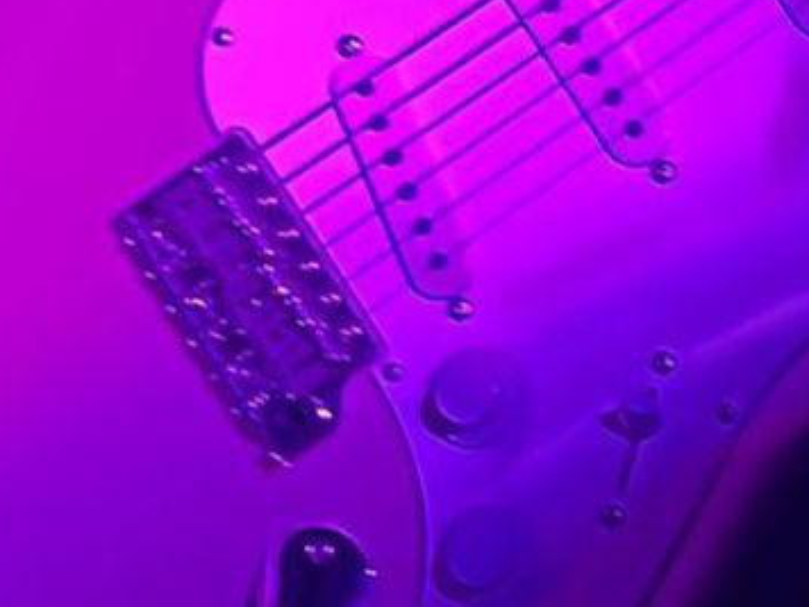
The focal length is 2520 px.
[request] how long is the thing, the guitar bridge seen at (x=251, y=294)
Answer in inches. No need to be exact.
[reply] ~3 inches
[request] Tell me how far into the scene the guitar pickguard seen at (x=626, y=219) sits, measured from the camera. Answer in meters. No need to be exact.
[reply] ~0.68 meters
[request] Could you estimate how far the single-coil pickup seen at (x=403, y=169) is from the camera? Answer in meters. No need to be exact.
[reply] ~0.67 meters
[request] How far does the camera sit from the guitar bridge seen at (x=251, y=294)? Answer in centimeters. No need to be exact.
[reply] ~66 centimeters
